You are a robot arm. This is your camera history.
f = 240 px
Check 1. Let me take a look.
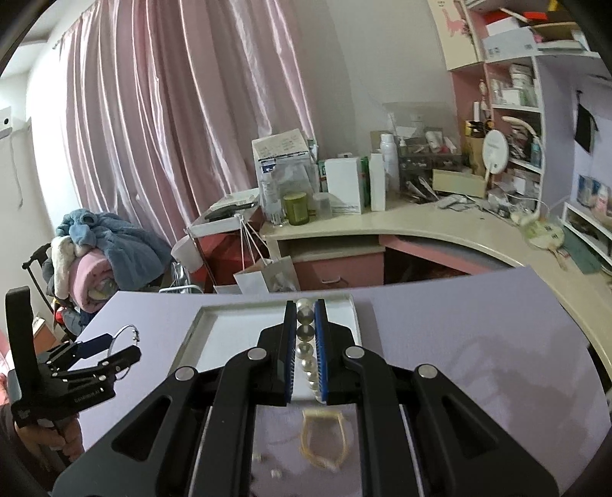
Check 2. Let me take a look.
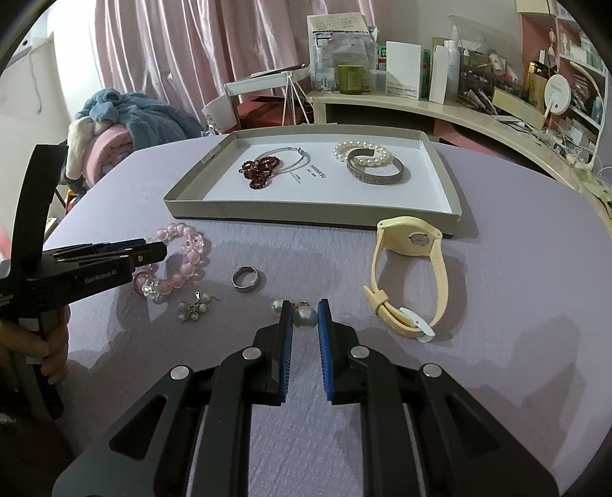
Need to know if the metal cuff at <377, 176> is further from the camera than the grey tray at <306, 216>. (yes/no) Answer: Yes.
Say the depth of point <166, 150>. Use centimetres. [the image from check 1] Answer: 88.2
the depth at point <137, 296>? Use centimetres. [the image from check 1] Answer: 54.9
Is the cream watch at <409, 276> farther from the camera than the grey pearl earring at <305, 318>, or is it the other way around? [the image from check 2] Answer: cream watch
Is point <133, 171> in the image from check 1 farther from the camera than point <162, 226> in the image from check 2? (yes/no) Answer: Yes.
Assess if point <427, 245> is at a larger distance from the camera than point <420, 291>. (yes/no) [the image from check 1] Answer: Yes.
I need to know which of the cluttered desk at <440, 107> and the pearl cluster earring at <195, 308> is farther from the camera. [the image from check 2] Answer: cluttered desk
